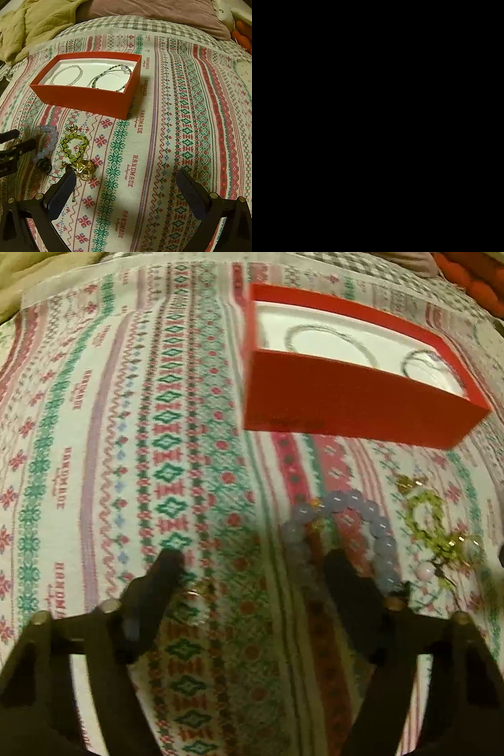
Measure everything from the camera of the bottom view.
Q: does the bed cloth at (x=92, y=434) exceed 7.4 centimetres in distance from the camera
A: Yes.
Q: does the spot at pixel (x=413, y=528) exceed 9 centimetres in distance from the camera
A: Yes.
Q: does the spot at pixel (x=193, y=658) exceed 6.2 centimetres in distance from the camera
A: Yes.
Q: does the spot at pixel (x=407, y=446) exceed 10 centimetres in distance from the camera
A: Yes.
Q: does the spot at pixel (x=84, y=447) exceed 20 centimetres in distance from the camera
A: No.
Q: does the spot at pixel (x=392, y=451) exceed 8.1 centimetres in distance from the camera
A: Yes.
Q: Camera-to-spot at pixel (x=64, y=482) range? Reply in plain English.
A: Roughly 12.3 centimetres.
